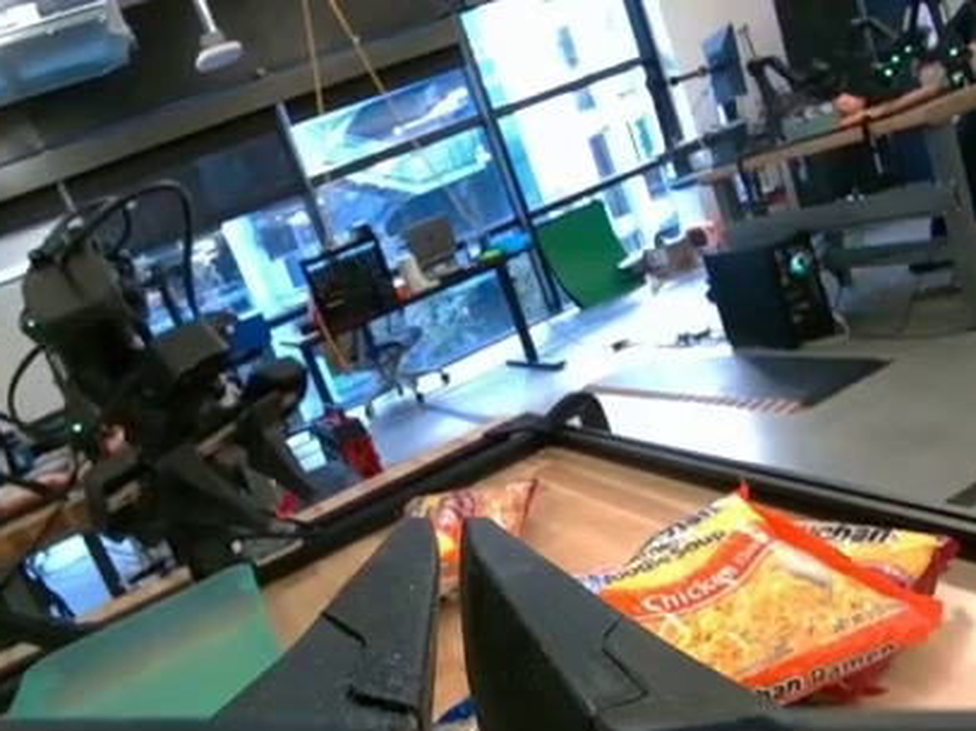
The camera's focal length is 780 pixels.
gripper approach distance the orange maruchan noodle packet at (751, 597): 0.213 m
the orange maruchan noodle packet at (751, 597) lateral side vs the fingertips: right
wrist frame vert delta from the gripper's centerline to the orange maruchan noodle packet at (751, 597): 0.141 m down
